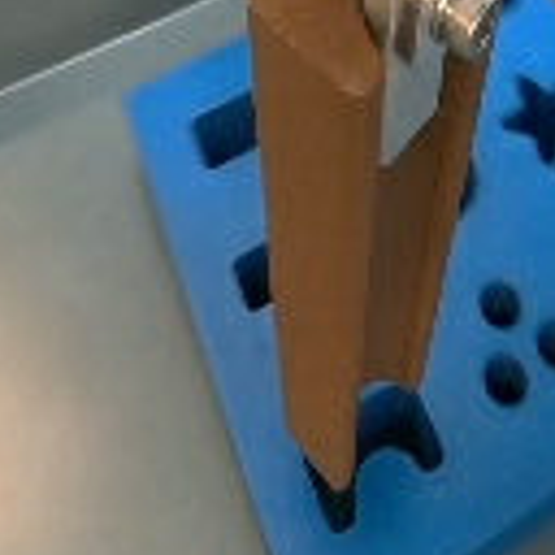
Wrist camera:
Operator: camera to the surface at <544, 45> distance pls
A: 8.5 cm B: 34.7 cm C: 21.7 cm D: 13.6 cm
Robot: B
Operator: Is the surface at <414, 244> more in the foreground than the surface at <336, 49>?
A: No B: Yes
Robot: A
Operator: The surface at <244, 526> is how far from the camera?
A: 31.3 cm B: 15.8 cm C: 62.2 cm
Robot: A
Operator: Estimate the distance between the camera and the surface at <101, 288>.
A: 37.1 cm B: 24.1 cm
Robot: A
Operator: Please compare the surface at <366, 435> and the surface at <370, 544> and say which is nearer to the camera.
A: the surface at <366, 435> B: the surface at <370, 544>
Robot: B
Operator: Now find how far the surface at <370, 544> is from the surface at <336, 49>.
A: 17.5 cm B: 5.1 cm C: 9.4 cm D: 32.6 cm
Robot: A
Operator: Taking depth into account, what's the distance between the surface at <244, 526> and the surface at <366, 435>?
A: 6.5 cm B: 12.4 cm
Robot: A
